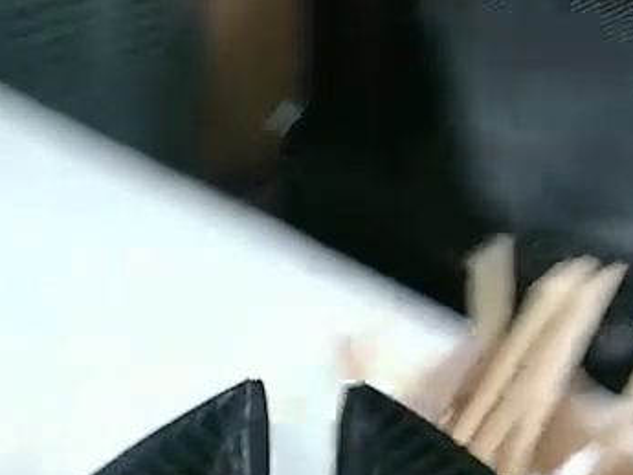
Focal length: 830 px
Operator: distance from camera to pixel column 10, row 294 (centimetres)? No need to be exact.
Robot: 44 centimetres from the camera.
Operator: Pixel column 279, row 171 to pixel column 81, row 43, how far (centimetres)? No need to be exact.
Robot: Estimated: 38 centimetres.
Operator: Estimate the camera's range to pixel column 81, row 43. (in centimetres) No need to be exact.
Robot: Depth: 111 centimetres.
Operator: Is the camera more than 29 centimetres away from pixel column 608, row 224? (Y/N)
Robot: Y.
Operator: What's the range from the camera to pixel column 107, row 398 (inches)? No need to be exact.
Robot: Depth: 15 inches.
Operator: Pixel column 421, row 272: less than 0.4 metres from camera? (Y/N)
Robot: N.
